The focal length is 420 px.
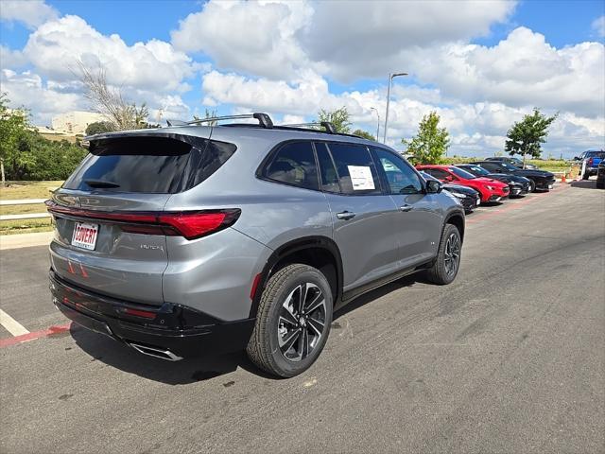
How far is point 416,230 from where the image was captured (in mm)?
4500

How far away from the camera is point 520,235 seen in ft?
31.1

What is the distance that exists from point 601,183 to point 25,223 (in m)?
25.4

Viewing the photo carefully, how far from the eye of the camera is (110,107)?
16.9 m

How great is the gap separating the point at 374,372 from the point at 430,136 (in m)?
29.6

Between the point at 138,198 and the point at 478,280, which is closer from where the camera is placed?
the point at 138,198

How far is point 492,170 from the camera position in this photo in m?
21.3

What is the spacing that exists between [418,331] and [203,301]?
227 centimetres

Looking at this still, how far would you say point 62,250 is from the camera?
2.99 meters

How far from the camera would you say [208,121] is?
392 centimetres

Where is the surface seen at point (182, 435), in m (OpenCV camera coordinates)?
(-0.69, 1.21, 2.44)

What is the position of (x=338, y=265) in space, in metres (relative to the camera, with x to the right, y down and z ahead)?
(0.29, 0.31, 3.37)

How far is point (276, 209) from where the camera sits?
2.83 metres

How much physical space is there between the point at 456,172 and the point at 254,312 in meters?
14.4

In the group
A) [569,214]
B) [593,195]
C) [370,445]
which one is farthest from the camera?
[593,195]

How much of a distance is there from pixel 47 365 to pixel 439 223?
4.14 m

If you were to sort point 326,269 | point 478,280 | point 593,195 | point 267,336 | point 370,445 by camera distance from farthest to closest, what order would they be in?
point 593,195 > point 478,280 > point 326,269 > point 267,336 > point 370,445

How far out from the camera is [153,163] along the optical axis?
2682 mm

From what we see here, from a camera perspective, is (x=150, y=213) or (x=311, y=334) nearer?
(x=150, y=213)

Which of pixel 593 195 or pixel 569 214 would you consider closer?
pixel 569 214

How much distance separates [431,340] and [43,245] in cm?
747

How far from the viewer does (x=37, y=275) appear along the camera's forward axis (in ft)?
19.4

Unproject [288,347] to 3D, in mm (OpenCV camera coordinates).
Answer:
(-99, 874, 3051)
